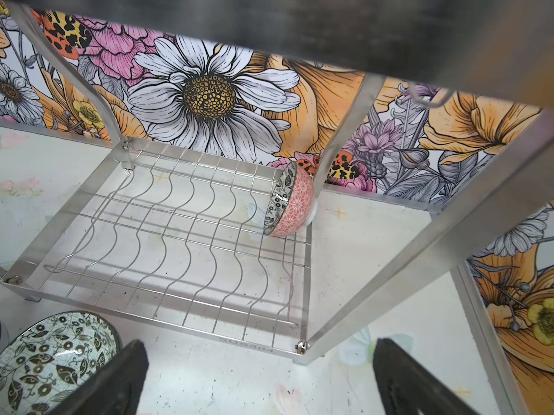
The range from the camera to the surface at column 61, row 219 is 12.3 inches.
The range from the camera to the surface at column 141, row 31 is 14.9 inches.
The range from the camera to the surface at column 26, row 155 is 17.7 inches.
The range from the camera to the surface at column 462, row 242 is 4.1 inches.
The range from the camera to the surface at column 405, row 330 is 14.3 inches.
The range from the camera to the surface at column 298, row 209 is 12.7 inches.
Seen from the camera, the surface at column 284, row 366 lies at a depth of 12.0 inches.
